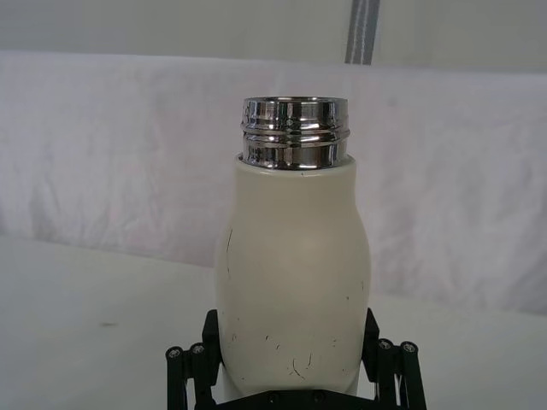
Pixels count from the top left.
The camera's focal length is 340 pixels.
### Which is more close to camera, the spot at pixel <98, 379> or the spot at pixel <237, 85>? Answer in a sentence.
The closer one is the spot at pixel <98, 379>.

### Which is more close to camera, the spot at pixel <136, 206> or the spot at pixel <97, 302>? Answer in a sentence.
The closer one is the spot at pixel <97, 302>.

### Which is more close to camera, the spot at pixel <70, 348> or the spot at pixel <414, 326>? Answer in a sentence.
The closer one is the spot at pixel <70, 348>.

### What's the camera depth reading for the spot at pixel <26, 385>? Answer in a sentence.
The camera is 295 mm from the spot at pixel <26, 385>.

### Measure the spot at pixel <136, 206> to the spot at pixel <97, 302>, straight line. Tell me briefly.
roughly 215 mm

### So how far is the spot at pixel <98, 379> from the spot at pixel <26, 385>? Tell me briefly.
~59 mm

